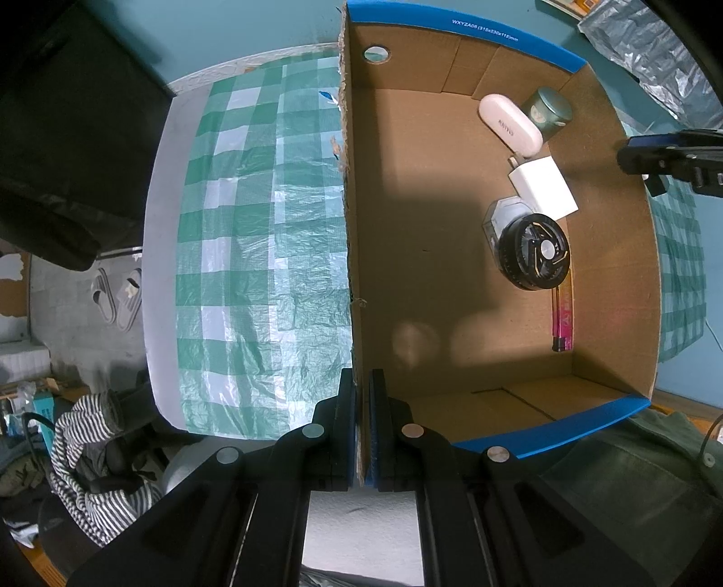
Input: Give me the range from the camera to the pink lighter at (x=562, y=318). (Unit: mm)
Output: 211 mm
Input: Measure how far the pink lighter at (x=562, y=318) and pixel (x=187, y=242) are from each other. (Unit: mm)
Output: 359 mm
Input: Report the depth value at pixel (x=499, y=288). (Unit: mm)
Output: 218 mm
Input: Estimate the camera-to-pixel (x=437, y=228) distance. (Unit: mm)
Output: 218 mm
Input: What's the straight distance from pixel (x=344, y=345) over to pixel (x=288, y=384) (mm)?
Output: 58 mm
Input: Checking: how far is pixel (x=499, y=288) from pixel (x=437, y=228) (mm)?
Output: 75 mm
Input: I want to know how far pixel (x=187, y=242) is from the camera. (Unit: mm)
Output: 219 mm
